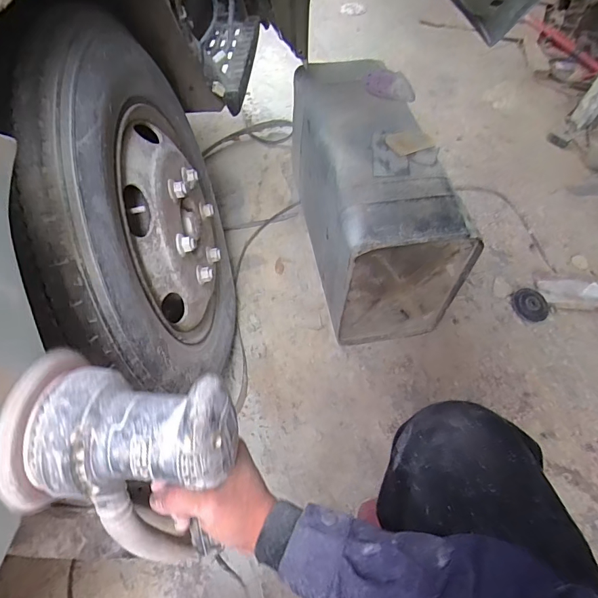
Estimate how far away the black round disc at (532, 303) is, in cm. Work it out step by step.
Edges: (511, 304), (548, 304)
Physical size: about 9.9 cm
Size in the image = 548 - 511 = 37 px
Focal length: about 420 px
Depth = focal length * physical size / size in the image = 420 * 9.9 / 37 = 112.4 cm
